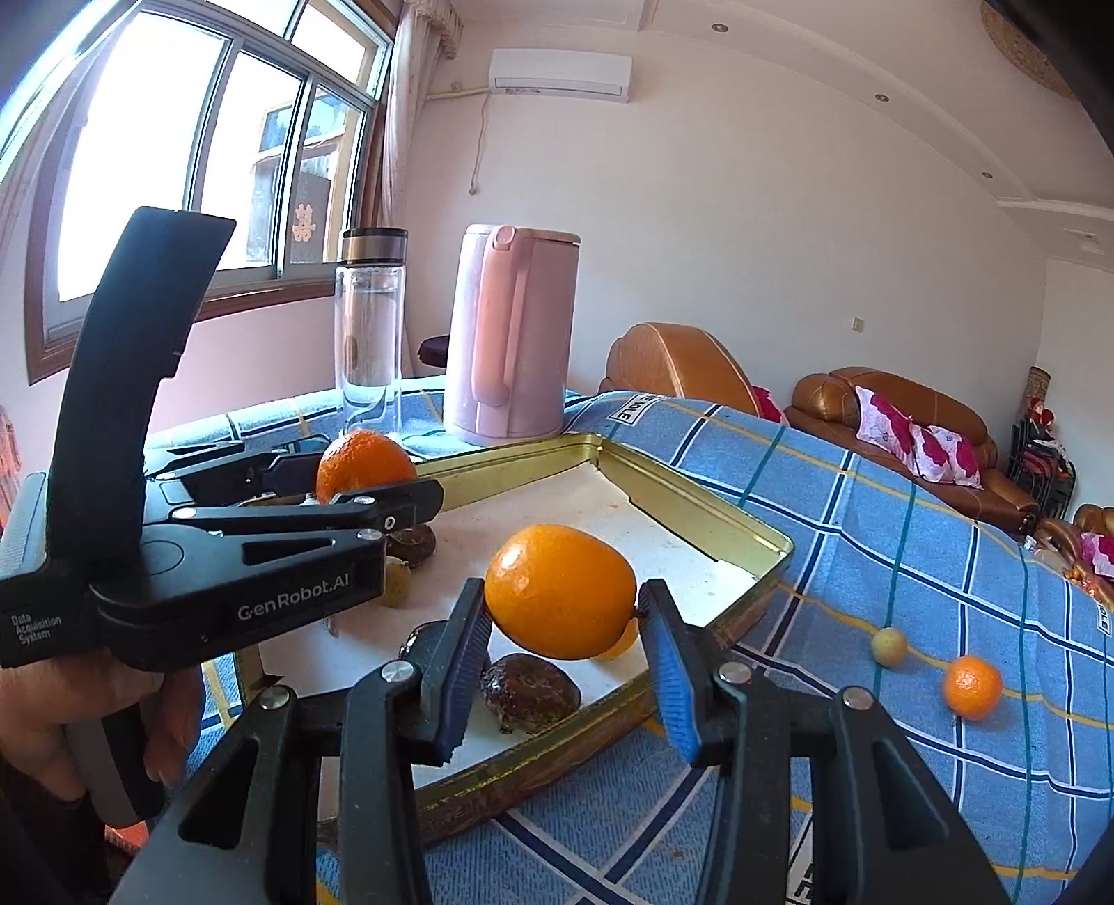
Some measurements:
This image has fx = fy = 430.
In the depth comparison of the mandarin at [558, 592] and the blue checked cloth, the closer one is the mandarin.
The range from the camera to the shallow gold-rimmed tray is 28 cm.
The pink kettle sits 32 cm from the camera.
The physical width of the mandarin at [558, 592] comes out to 4 cm.
